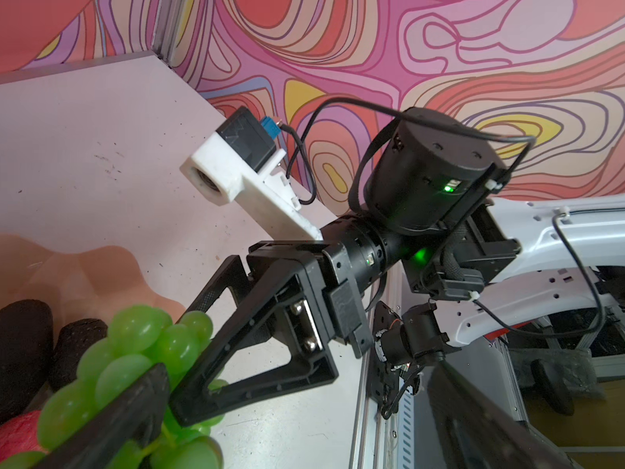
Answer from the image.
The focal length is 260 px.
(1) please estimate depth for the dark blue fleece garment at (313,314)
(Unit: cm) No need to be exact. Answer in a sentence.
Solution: I don't see any dark blue fleece garment in this image.
(2) How much distance separates the camera from the spot at pixel (111,309) in cm? No need to be exact. Tell me briefly.
Solution: Close to 28 centimeters.
(3) Point to the grapes, then give the depth in cm.
Solution: (139,353), 10 centimeters
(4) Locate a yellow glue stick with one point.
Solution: There isn't a yellow glue stick in this view.
(5) Please tell me the depth of the spot at pixel (441,412) as seen from the camera. (Unit: cm) No need to be exact. Answer in a sentence.
Solution: That's 9 centimeters.
